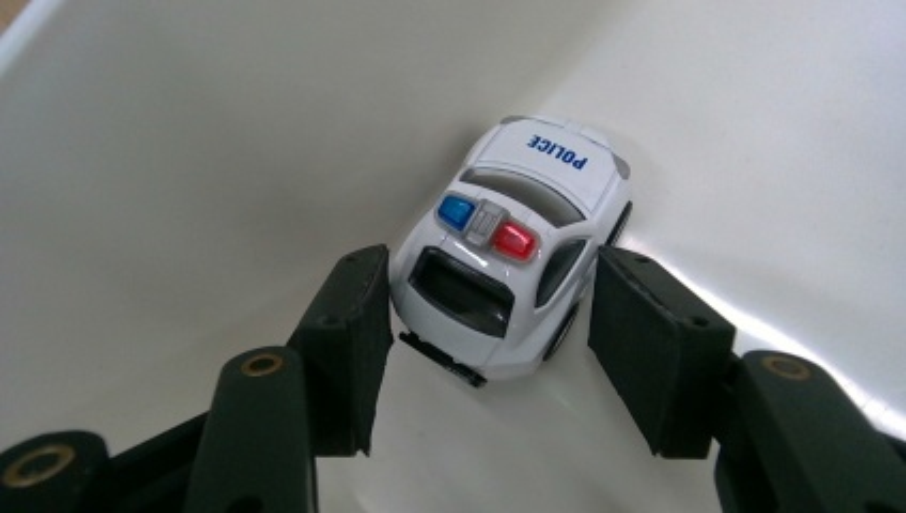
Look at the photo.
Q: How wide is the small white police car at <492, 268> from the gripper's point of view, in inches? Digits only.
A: 1.4
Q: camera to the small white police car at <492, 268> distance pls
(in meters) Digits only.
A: 0.093
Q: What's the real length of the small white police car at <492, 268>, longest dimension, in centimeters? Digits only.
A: 6.4
